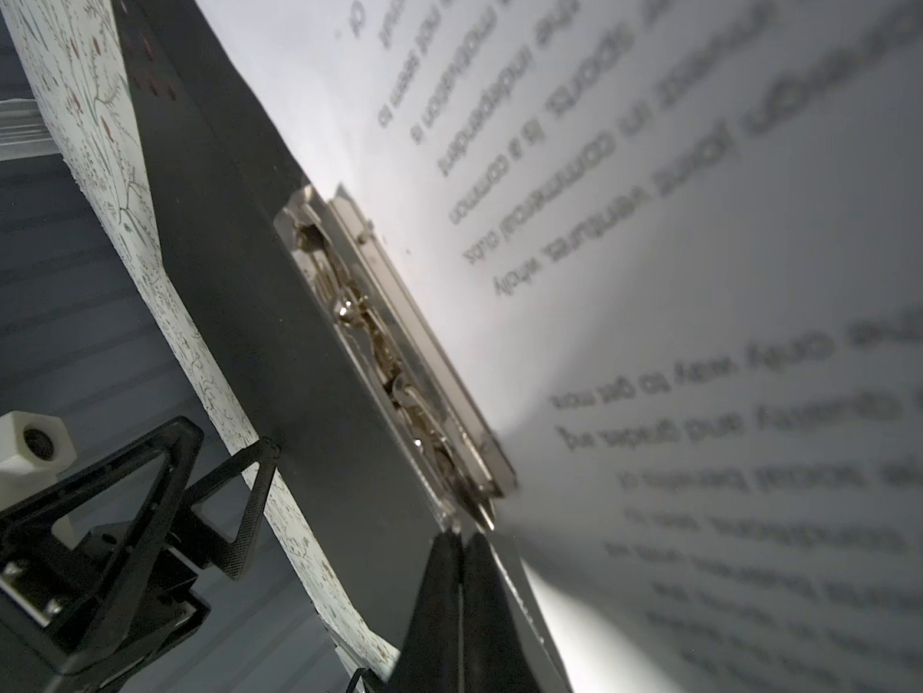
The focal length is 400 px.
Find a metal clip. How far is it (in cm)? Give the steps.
Location: (428, 408)
Opposite edges: (298, 191), (492, 524)
Span in pixels = √((492 - 298)² + (524 - 191)²) = 385 px
Actual span ≈ 8.9 cm
Distance = focal length · actual span / span in pixels = 400 · 8.9 / 385 = 9.2 cm
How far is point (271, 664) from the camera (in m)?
0.554
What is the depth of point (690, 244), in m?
0.043
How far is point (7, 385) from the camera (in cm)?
47.1
